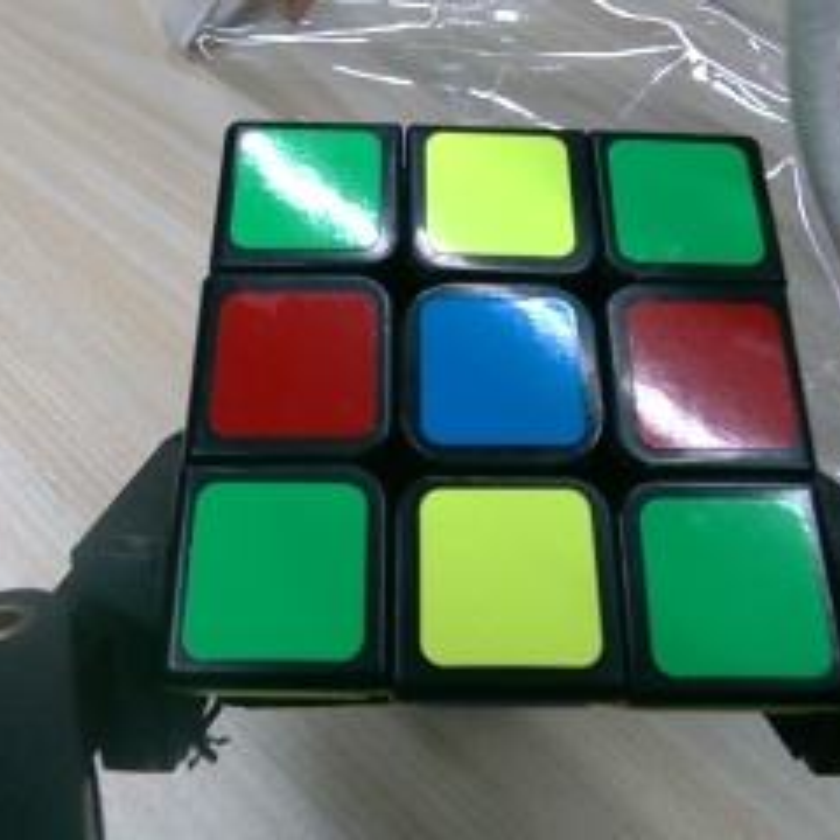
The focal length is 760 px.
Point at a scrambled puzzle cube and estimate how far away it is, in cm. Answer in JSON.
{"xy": [502, 404], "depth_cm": 6.4}
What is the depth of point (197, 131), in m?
0.191
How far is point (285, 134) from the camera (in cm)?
7.2
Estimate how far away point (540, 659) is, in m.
0.057
